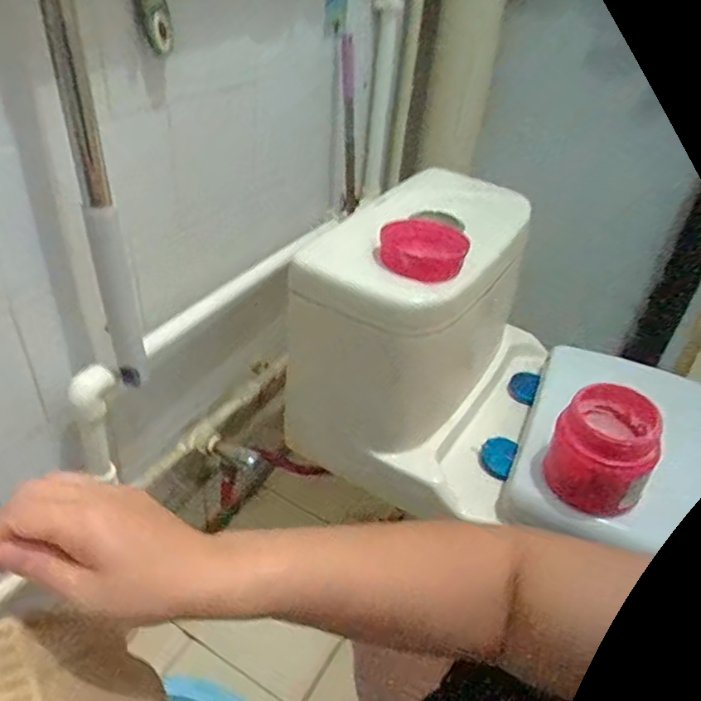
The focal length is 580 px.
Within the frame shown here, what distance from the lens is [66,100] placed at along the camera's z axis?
0.47m

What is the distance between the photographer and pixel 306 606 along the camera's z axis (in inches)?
13.65

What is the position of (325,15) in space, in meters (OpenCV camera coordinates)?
(-0.037, -0.493, 0.861)

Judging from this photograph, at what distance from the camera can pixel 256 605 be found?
33.4 centimetres

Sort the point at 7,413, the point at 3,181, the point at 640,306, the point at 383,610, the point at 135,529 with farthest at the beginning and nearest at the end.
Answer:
1. the point at 640,306
2. the point at 7,413
3. the point at 3,181
4. the point at 383,610
5. the point at 135,529

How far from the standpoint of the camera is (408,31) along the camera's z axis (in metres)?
1.01

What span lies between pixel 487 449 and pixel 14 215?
0.57 metres

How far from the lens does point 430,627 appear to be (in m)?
0.36

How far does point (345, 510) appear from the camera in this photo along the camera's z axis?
1134 mm

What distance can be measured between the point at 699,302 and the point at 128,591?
3.540 feet

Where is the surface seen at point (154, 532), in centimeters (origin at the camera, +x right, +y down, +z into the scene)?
(-10.9, 10.1, 32.5)

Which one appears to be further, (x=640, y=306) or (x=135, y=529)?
(x=640, y=306)

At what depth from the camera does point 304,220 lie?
3.579ft

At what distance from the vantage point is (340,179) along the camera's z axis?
102.8 cm

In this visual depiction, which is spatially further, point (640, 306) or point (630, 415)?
point (640, 306)

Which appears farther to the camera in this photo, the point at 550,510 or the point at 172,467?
the point at 172,467

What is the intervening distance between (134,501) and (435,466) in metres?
0.43

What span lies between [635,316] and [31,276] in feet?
3.32

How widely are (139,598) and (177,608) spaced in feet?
0.07

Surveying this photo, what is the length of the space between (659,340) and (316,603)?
3.375ft

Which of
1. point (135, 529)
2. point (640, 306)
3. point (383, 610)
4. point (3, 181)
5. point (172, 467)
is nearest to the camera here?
point (135, 529)

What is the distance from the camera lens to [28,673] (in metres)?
0.32

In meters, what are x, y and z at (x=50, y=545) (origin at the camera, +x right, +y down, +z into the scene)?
(-0.159, 0.103, 0.309)
